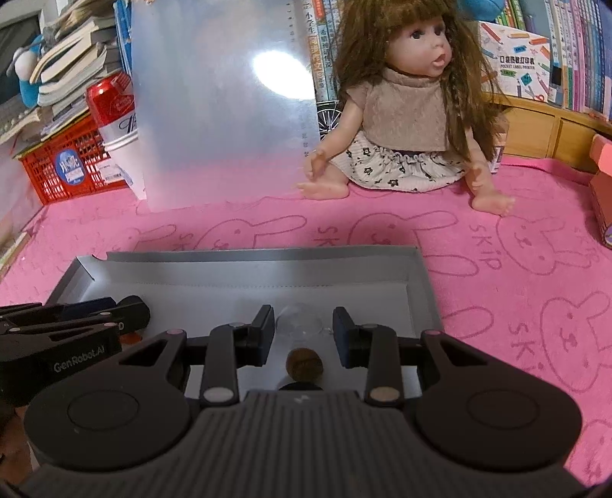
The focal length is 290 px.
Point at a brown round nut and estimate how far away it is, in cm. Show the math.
Location: (305, 365)
Endpoints: (285, 364), (323, 364)
Apparent size = 323 - 285 = 38 px
Actual size ≈ 2.0 cm
Distance from the camera = focal length × actual size / apparent size = 290 × 2.0 / 38 = 15.3 cm
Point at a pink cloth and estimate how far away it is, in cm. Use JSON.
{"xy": [523, 284], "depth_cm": 17.3}
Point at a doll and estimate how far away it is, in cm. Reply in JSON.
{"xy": [417, 123], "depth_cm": 24.8}
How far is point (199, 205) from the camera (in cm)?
31.9
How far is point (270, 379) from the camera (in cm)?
15.0
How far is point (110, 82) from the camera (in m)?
0.247
